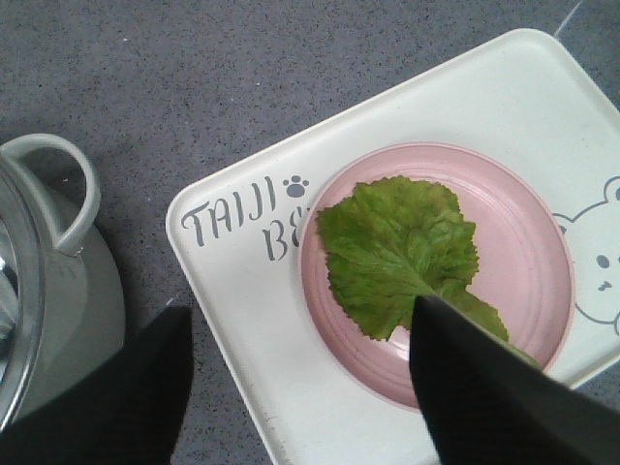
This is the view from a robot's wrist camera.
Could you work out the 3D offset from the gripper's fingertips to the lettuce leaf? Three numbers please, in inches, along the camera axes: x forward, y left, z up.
(9.5, -2.9, 0.4)

